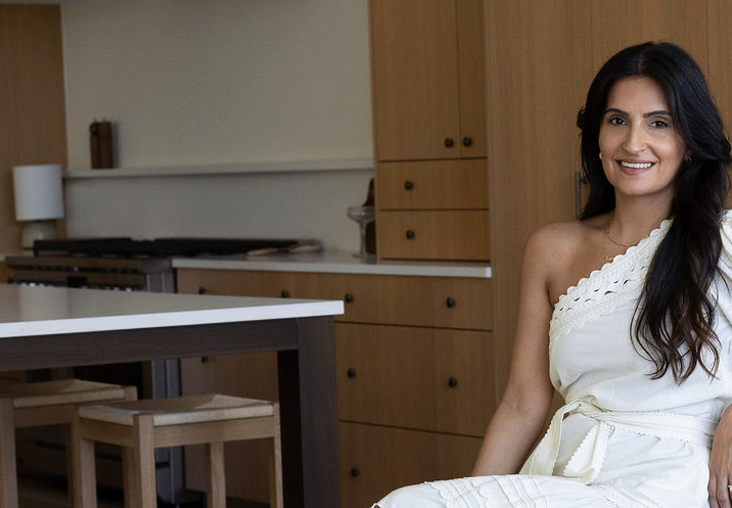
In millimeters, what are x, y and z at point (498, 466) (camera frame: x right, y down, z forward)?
(202, 324, 2764)

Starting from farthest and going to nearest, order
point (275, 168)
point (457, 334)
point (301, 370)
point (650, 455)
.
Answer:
point (275, 168)
point (457, 334)
point (301, 370)
point (650, 455)

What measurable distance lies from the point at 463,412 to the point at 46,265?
7.25 feet

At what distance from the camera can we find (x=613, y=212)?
280 centimetres

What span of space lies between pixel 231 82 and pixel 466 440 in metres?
2.43

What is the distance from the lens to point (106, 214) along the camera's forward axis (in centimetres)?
795

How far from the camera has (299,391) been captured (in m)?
3.81

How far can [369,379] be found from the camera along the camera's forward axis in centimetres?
554

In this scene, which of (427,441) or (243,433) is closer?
(243,433)

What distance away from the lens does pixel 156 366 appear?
6027 mm

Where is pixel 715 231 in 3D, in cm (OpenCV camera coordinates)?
(49, -3, 256)

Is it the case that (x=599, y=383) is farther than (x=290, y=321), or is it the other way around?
(x=290, y=321)

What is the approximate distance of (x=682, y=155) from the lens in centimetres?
262

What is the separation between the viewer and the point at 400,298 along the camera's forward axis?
5.40 metres

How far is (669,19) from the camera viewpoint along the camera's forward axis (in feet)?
14.4

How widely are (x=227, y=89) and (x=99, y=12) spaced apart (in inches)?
41.8

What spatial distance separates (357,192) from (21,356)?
9.95ft

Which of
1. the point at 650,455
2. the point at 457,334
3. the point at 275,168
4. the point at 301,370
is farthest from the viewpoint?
the point at 275,168

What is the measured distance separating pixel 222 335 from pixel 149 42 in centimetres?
408

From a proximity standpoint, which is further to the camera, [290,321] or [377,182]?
[377,182]

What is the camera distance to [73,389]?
15.0 feet

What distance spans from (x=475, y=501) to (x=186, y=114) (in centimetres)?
513

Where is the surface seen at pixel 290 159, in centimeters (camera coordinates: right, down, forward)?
(-28, -35, 675)
